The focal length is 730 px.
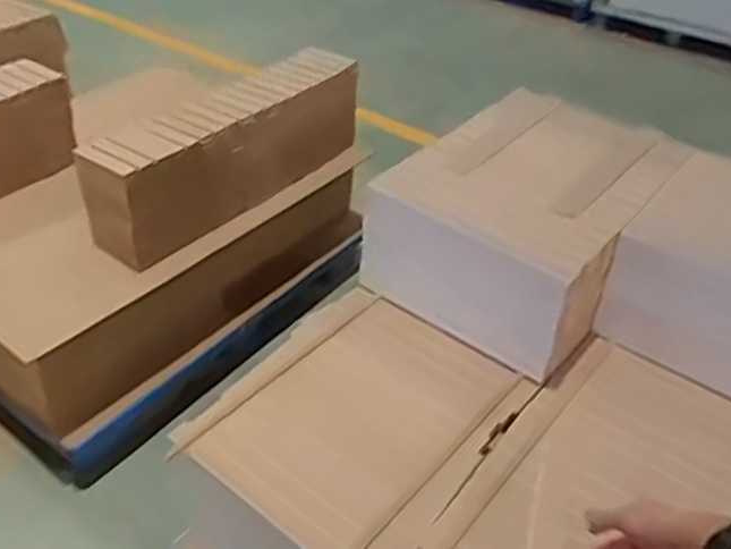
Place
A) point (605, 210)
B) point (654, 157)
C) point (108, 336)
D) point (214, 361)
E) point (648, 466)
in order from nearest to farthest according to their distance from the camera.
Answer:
1. point (648, 466)
2. point (605, 210)
3. point (654, 157)
4. point (108, 336)
5. point (214, 361)

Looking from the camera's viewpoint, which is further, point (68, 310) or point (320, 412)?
point (68, 310)

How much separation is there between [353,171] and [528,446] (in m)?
1.114

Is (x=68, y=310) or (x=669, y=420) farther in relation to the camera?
(x=68, y=310)

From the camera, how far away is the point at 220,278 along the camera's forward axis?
6.200 ft

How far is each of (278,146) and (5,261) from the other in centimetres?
70.8

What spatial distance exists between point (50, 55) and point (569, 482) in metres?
2.253

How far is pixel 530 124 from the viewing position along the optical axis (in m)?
1.491

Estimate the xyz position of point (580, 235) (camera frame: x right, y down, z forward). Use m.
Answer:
(0.374, -0.068, 1.282)

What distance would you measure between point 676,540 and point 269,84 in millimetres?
1470

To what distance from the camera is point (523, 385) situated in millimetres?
1290

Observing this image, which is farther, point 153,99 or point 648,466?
point 153,99

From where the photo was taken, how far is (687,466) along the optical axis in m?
1.202

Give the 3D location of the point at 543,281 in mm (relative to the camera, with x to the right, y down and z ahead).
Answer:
(297, 12, 1229)

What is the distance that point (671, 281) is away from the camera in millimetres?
1331

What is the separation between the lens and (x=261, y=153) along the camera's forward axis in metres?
1.823

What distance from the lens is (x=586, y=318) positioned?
1.384 m

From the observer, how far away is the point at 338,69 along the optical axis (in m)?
1.905

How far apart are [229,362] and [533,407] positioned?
965 mm

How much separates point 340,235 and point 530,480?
1149 mm

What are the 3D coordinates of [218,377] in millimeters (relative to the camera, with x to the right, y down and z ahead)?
(-398, 277, 1944)

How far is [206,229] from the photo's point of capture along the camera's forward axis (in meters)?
1.813

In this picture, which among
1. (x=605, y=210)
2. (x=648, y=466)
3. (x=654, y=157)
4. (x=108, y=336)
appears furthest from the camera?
(x=108, y=336)
